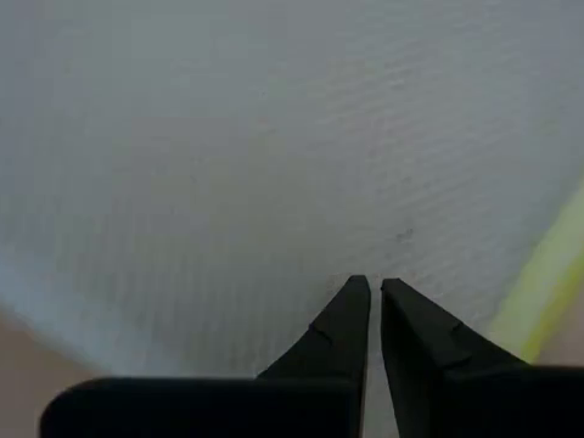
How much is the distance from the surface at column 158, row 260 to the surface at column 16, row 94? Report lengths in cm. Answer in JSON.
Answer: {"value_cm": 5.3}
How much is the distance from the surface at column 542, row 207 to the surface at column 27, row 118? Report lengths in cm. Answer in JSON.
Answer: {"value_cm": 14.9}
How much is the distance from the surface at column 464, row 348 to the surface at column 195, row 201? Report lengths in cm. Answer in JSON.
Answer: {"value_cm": 7.5}
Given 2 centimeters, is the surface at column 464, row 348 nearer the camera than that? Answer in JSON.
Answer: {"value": false}
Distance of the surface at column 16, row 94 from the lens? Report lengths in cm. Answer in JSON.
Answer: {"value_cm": 10.2}
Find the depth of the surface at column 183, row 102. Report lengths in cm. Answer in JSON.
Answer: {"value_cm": 10.8}
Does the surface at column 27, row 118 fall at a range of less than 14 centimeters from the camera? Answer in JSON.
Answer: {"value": true}
